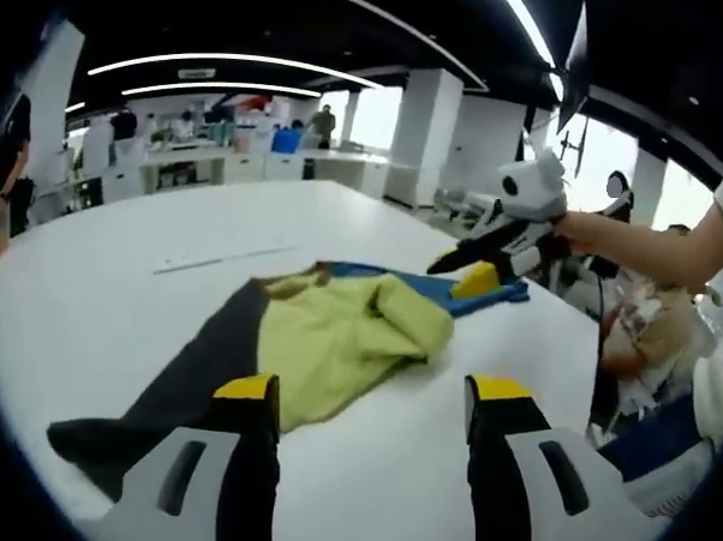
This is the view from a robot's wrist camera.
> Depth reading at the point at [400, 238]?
63.3 centimeters
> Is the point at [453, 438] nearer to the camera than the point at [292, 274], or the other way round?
the point at [453, 438]
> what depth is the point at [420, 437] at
19.1 centimeters
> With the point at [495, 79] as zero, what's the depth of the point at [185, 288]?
-265.2 centimeters
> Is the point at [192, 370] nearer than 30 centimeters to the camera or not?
yes
